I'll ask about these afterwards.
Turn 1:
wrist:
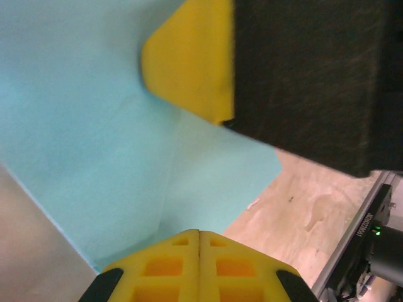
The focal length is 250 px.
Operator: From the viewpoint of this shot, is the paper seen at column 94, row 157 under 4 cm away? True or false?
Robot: False
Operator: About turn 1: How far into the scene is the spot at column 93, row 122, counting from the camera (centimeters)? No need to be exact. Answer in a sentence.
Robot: The camera is 8 cm from the spot at column 93, row 122.
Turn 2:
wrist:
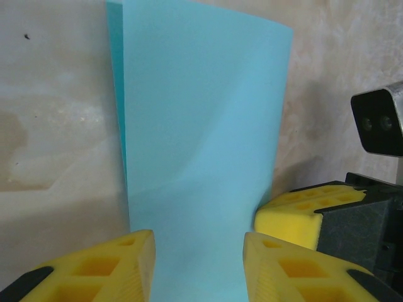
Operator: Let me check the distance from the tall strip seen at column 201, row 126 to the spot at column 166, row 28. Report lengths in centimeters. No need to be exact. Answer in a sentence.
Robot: I'd say 4 cm.
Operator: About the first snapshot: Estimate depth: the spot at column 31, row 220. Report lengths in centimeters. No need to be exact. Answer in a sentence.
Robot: The spot at column 31, row 220 sits about 7 cm away.
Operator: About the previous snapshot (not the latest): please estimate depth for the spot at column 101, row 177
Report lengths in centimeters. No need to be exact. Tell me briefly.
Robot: 8 cm, roughly.
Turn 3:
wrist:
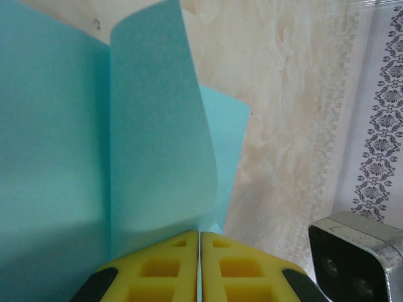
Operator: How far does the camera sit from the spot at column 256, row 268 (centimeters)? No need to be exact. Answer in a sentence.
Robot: The spot at column 256, row 268 sits about 7 cm away.
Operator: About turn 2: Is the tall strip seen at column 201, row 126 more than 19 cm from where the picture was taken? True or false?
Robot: False
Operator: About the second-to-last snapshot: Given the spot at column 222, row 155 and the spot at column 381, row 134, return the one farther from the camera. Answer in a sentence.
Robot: The spot at column 381, row 134 is deeper.
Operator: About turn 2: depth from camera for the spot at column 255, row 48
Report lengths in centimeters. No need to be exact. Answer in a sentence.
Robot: I'd say 13 cm.
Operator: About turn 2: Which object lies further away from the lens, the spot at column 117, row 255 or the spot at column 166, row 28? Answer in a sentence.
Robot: The more distant is the spot at column 166, row 28.
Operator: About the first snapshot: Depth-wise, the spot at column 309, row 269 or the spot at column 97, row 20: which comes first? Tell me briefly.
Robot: Going with the spot at column 97, row 20.
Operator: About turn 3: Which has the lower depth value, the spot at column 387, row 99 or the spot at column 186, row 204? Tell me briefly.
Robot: Looks like the spot at column 186, row 204.
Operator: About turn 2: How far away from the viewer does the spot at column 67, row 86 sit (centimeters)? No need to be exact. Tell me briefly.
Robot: About 8 cm.
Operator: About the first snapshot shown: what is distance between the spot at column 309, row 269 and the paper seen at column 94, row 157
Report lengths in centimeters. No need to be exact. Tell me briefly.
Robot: Somewhere around 21 cm.
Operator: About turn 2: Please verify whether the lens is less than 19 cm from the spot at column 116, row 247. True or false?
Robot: True
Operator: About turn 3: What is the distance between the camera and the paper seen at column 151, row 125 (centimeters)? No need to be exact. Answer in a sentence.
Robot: The paper seen at column 151, row 125 sits about 6 cm away.
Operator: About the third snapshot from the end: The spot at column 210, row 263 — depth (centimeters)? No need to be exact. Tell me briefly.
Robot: Roughly 7 cm.
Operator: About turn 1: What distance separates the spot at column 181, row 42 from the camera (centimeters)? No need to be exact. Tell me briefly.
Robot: 6 cm or so.
